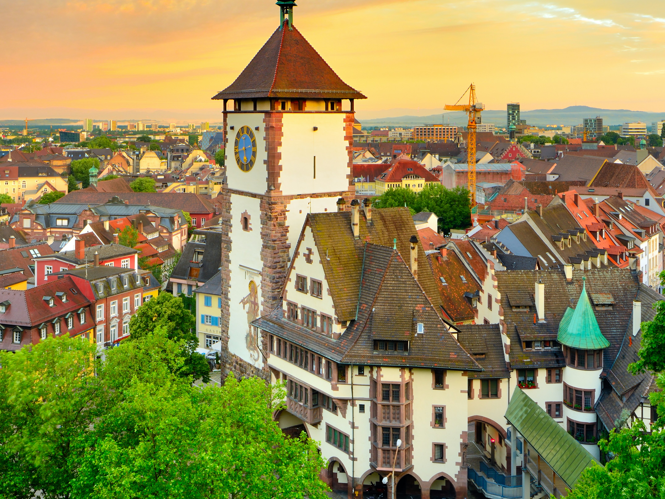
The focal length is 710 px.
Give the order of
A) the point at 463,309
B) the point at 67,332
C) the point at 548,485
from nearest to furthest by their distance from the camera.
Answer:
1. the point at 548,485
2. the point at 463,309
3. the point at 67,332

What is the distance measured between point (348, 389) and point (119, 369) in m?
13.2

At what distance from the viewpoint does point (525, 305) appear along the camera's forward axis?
4363cm

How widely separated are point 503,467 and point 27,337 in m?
39.2

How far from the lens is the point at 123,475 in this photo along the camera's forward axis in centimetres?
2160

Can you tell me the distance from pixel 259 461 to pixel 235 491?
117 cm

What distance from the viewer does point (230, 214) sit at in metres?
47.7

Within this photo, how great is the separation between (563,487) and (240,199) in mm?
25078

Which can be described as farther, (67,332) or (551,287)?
(67,332)

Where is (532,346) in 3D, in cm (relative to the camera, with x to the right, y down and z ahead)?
(1152, 558, 4213)

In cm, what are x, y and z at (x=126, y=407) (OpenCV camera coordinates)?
(-768, 587, 2634)

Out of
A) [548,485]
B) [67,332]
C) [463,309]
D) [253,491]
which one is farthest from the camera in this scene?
[67,332]

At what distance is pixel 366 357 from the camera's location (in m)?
37.6

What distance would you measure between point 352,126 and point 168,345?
19.8m

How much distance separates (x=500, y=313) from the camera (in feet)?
141

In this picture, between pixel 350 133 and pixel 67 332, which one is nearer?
pixel 350 133

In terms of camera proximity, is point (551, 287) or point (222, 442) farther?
point (551, 287)

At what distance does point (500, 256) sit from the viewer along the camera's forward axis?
7537 cm

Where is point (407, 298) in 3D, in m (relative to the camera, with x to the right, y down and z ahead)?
(3.98, 2.61, 38.66)

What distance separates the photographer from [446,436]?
38.6 meters

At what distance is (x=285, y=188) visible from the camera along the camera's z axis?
43229 mm

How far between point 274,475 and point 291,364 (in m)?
19.2

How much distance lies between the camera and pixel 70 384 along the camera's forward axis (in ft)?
93.6
